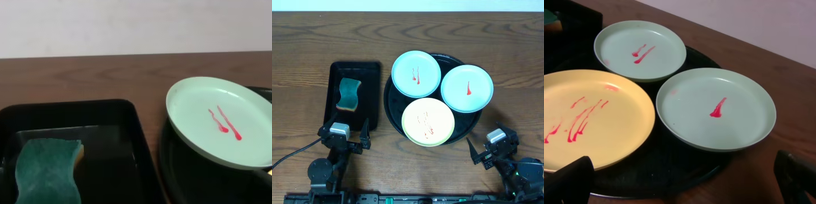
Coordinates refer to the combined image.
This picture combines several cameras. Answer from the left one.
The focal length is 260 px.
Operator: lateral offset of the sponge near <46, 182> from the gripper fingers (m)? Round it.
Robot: 0.08 m to the left
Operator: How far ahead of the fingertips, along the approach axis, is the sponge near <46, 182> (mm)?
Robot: 123 mm
